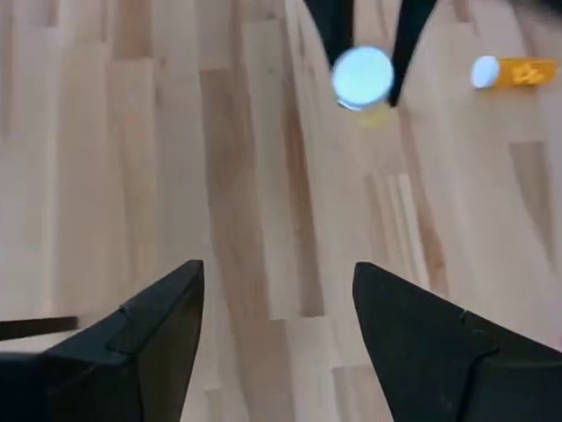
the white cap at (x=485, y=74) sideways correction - 19.9 centimeters right
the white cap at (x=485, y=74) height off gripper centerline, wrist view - 5.8 centimeters up
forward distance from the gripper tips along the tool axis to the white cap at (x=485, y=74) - 26.6 centimeters
